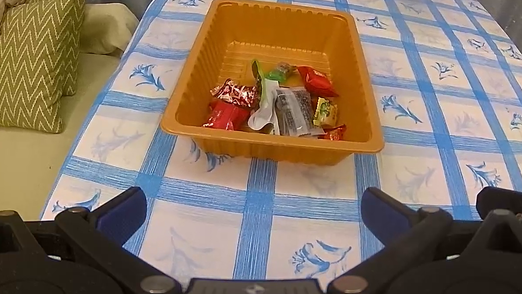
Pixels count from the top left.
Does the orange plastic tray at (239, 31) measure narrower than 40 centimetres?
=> yep
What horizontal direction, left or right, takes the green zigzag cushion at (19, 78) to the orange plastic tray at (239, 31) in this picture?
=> right
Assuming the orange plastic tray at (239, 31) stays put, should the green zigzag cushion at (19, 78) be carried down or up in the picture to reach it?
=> up
